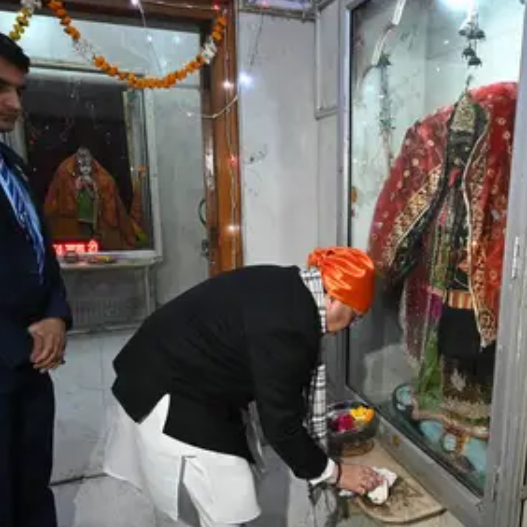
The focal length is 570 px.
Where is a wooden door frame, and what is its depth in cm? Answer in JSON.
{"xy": [77, 2], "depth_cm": 197.6}
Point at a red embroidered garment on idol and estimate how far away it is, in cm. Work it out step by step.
Position in the image: (425, 197)
Opposite edges: (419, 356), (473, 90)
Span in pixels = √((473 − 419)² + (356 − 90)²) = 271 px
Real span ≈ 78.3 cm
Depth = focal length × real span ÷ span in pixels = 570 × 78.3 ÷ 271 = 164.7 cm
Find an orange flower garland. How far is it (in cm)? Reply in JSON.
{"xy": [17, 32], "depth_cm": 188.5}
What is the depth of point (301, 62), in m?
2.31
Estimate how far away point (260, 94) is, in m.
2.28
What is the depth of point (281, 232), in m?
2.44
